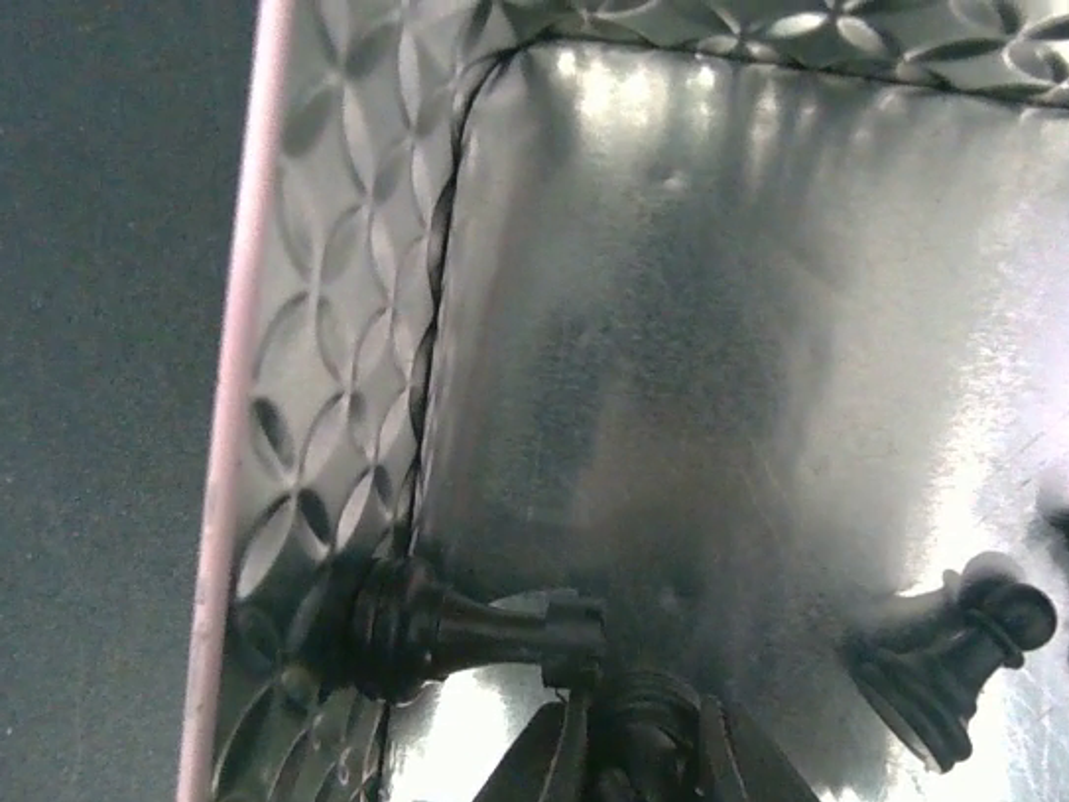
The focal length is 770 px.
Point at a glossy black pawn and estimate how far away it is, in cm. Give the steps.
Pixel: (920, 690)
Edges: (887, 723), (1054, 612)
Apparent span = √((1054 − 887)² + (723 − 612)²) = 201 px
Actual span ≈ 2.5 cm
Distance from the camera = focal length × actual span / apparent span = 770 × 2.5 / 201 = 9.6 cm
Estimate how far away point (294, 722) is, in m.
0.076
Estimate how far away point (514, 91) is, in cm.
9.4
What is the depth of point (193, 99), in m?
0.099
